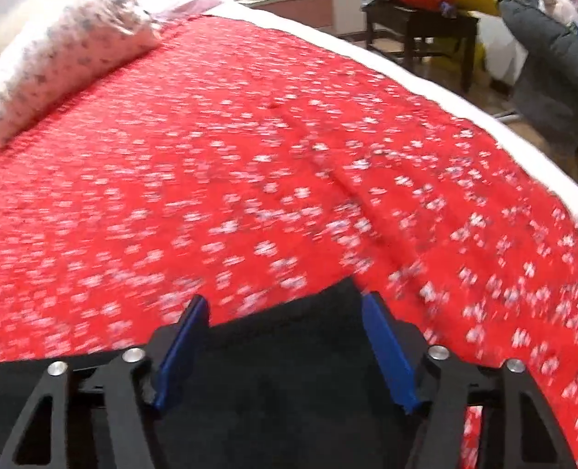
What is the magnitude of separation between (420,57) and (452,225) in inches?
64.41

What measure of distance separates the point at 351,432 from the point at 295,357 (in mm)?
52

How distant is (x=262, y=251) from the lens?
0.194 meters

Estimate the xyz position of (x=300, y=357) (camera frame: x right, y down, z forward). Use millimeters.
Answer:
(6, 66, 142)

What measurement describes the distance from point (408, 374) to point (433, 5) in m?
1.214

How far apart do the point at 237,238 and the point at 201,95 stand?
0.273 m

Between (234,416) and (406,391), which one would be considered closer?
(406,391)

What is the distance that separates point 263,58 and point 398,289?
1.420 ft

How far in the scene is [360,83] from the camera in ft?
0.995

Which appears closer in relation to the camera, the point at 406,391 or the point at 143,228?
the point at 406,391

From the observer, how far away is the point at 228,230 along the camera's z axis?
0.687ft

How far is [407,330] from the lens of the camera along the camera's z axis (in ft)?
0.285

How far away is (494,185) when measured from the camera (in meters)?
0.187

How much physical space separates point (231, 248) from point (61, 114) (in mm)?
738

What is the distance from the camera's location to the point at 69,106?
55.3 cm

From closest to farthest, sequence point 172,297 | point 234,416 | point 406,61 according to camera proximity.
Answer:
point 234,416
point 172,297
point 406,61

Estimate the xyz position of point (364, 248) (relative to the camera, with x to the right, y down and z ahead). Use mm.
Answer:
(49, 9, 181)

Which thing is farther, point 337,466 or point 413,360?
point 337,466

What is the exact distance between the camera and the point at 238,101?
1.071 ft

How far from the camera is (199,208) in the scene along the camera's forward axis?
227mm

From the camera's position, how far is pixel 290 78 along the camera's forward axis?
34.0cm

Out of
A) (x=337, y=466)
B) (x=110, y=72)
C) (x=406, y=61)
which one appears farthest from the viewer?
(x=406, y=61)

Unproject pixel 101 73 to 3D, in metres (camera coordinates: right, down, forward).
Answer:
(-0.564, -0.477, 0.611)
